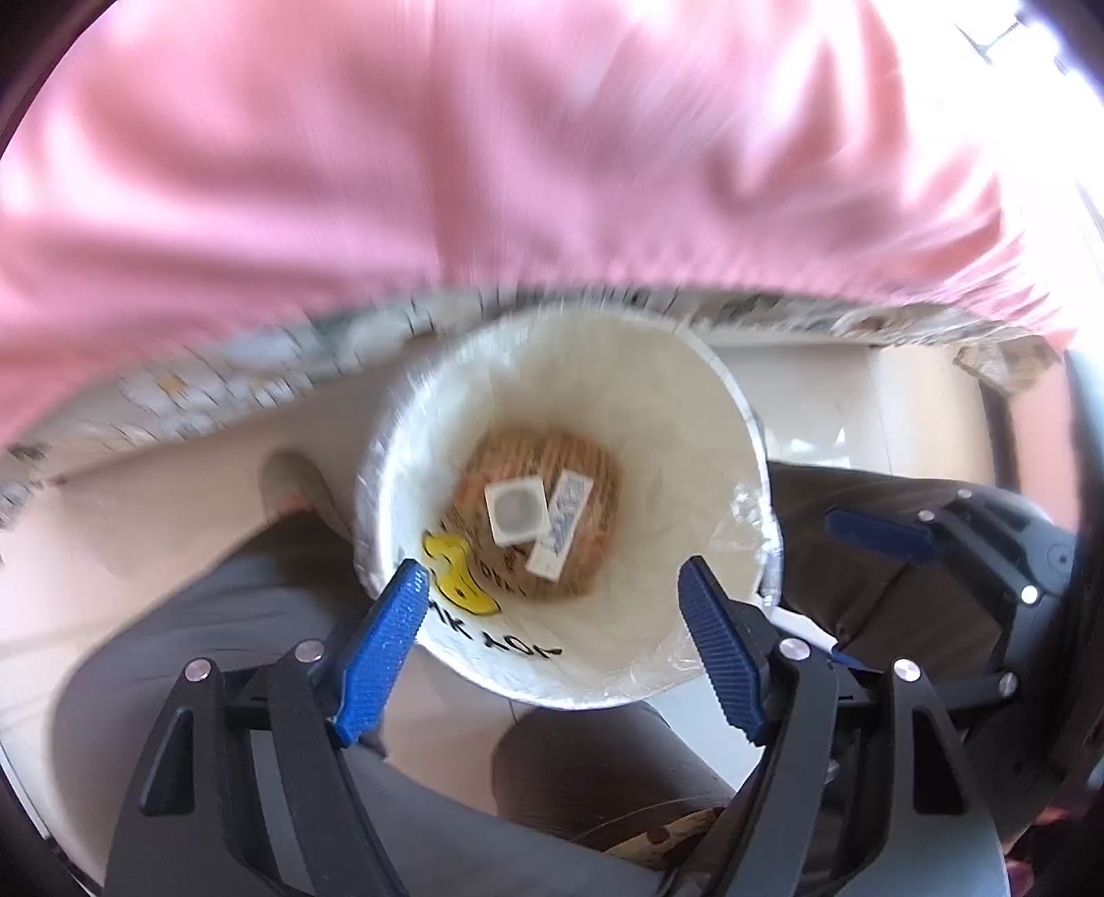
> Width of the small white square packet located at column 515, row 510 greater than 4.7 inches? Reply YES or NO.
NO
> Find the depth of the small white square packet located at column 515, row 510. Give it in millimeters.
446 millimeters
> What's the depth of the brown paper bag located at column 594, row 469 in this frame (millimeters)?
483 millimeters
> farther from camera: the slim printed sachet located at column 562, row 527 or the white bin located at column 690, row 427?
The slim printed sachet
